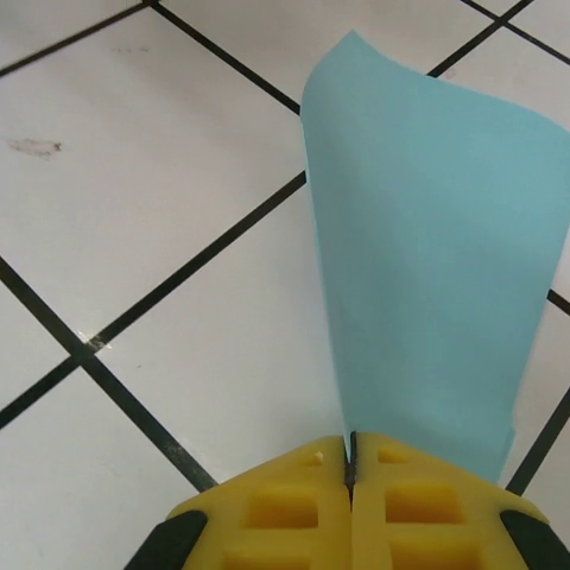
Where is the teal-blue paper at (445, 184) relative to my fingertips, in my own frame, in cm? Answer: 3.1 cm right, 3.6 cm up, 8.1 cm forward.
